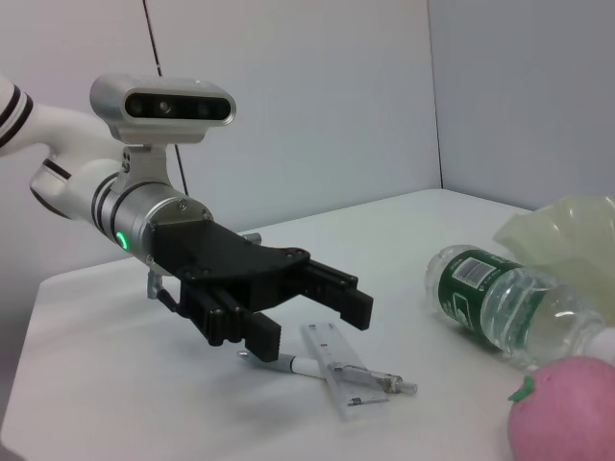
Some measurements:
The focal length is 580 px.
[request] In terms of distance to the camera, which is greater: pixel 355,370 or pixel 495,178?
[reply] pixel 495,178
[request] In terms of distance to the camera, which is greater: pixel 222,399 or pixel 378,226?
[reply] pixel 378,226
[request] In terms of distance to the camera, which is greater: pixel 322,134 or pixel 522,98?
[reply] pixel 322,134
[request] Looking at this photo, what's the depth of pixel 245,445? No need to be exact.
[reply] 36 centimeters
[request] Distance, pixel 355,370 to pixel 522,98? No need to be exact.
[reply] 47 centimeters
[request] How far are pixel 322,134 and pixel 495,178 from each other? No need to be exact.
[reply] 26 centimeters
